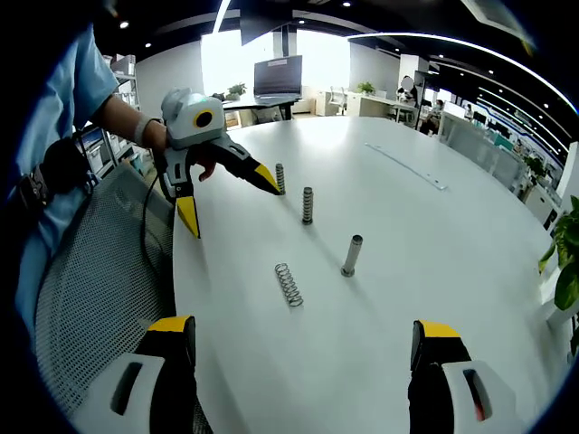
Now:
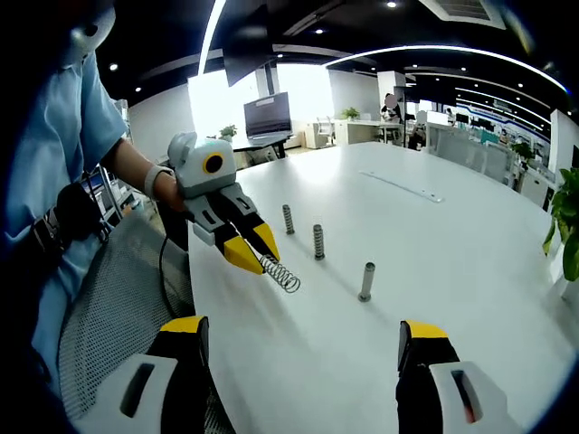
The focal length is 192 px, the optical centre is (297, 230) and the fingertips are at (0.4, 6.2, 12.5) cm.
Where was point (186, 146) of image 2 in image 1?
[180, 102]
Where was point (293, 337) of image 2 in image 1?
[269, 304]
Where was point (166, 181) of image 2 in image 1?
[155, 132]
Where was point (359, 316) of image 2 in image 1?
[341, 291]
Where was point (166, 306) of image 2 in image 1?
[145, 259]
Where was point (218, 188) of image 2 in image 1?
[205, 141]
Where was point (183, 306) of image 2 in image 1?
[163, 257]
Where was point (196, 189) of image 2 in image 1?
[185, 141]
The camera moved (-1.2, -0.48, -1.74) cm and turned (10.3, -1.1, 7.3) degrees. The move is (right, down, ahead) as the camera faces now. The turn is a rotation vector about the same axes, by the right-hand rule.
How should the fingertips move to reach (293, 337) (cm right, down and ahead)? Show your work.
In image 1: (269, 304)
Lens distortion: too large to triangulate
Depth ~ 19.8 cm
Right of the camera ~ -0.5 cm
Down from the camera ~ 12.3 cm
Offset = (right, down, depth) - fingertips = (-0.5, 12.3, 19.8) - (0.4, 6.2, 12.5) = (-0.9, 6.1, 7.3) cm
Is that point where the fingertips would close? no
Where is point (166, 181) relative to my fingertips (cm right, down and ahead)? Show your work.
In image 1: (155, 132)
Lens distortion: too large to triangulate
Depth ~ 23.1 cm
Right of the camera ~ -19.6 cm
Down from the camera ~ -7.4 cm
Offset = (right, down, depth) - fingertips = (-19.6, -7.4, 23.1) - (0.4, 6.2, 12.5) = (-20.0, -13.6, 10.6) cm
Is that point where the fingertips would close? no
